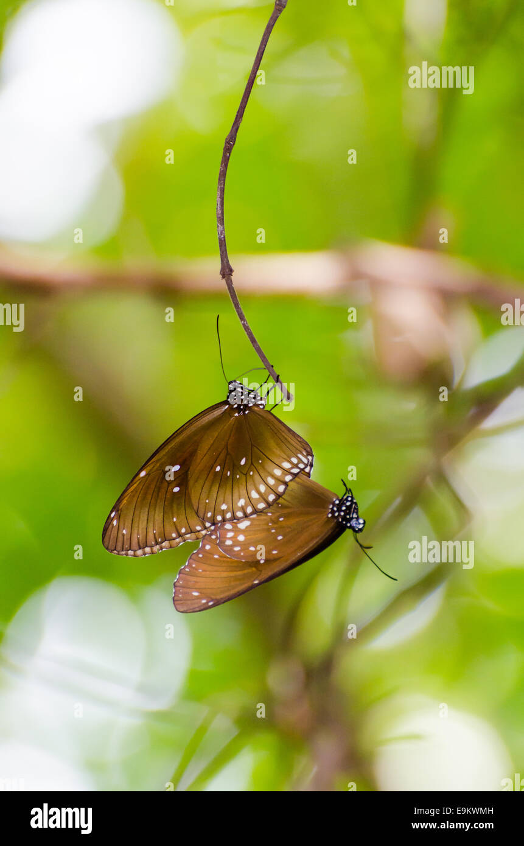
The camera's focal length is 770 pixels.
1. Depth reading at the brown butterfly @ x=266, y=544?
Approximately 18.5 centimetres
2. The spot at pixel x=378, y=94 is it farther from camera than the mating butterfly pair @ x=229, y=503?
Yes
3. Estimate how far from the lens the spot at pixel x=290, y=349 is.
Approximately 21.2 centimetres
4. Please tell me the depth of the spot at pixel x=154, y=716 as seen from the camera.
Approximately 21.1 centimetres
5. The brown butterfly @ x=266, y=544 is how far from the mating butterfly pair @ x=229, y=503?
Approximately 1.6 centimetres
